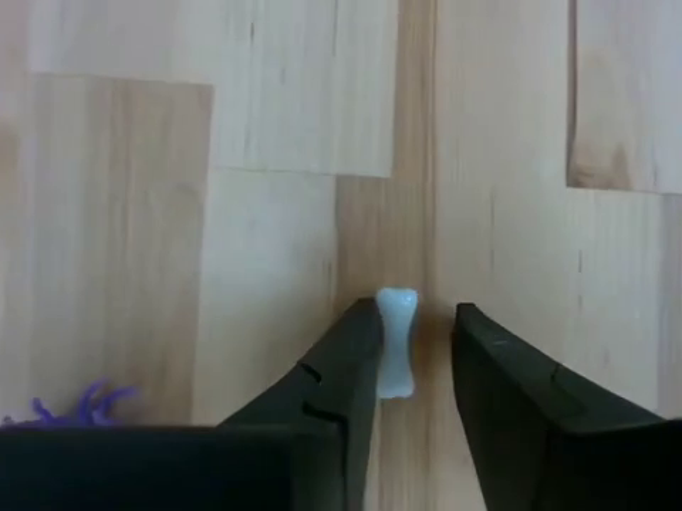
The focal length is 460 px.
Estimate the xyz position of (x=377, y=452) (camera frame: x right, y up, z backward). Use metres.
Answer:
(0.009, -0.046, -0.108)

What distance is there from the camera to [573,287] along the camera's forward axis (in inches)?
4.30

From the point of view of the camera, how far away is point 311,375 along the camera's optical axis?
0.072 metres

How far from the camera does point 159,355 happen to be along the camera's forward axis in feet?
0.355

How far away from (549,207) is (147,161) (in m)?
0.096

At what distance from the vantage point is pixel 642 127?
11.0 cm

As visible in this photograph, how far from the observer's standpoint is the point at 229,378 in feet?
0.355

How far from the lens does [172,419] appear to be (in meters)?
0.108

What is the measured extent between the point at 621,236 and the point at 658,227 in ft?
0.033

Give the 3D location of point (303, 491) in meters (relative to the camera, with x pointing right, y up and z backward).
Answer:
(-0.003, -0.019, -0.038)

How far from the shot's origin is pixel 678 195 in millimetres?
110

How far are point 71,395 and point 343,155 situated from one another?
0.082 m

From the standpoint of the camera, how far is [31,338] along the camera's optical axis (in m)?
0.108

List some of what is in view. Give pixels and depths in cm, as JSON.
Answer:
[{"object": "white bone", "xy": [395, 341], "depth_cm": 10.8}]

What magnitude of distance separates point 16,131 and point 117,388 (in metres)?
0.062
